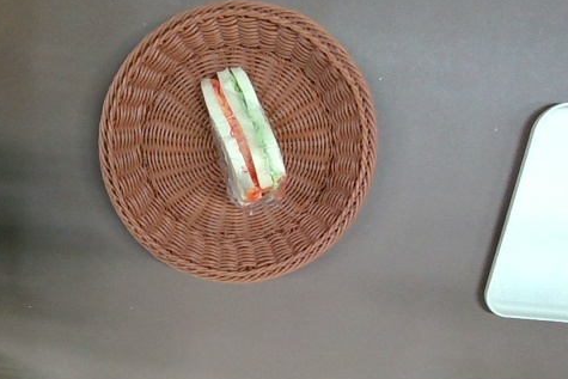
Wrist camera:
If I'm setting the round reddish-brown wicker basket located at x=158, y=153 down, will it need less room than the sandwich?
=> No.
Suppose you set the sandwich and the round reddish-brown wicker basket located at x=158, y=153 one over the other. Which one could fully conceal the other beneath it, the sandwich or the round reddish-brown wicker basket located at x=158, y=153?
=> The round reddish-brown wicker basket.
